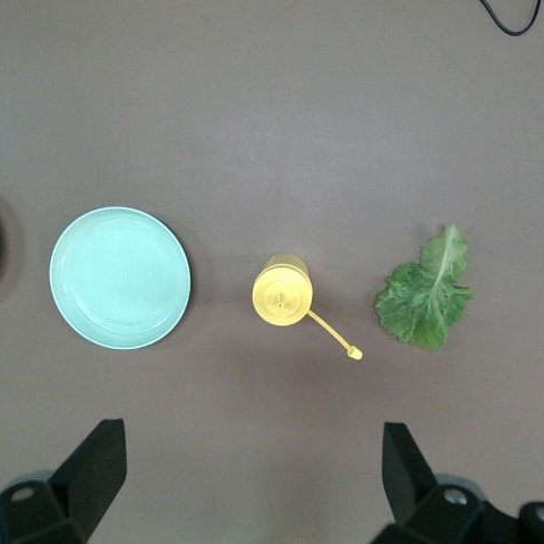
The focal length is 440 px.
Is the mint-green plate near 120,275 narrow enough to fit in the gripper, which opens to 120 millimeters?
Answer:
No.
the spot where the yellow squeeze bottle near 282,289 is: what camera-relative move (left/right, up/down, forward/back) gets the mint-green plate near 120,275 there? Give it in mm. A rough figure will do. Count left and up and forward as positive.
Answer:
-231, -13, -174
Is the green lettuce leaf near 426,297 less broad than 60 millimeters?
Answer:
No.
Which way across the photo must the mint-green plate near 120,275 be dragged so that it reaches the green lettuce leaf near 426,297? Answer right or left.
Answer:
right
